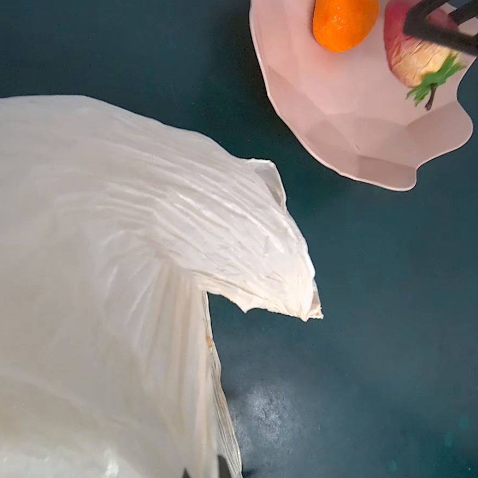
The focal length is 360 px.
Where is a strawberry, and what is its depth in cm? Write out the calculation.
Location: (423, 64)
Opposite edges: (386, 5), (438, 85)
Apparent span = sqrt((438 - 386)^2 + (85 - 5)^2) = 95 px
True span ≈ 7.1 cm
Distance from the camera = focal length * true span / apparent span = 360 * 7.1 / 95 = 26.9 cm
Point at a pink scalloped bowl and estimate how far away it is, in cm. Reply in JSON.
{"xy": [340, 100], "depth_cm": 35.3}
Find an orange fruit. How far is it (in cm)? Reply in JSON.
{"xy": [347, 9], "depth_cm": 31.5}
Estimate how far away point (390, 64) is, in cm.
28.3
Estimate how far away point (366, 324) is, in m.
0.379
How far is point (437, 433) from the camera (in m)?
0.409
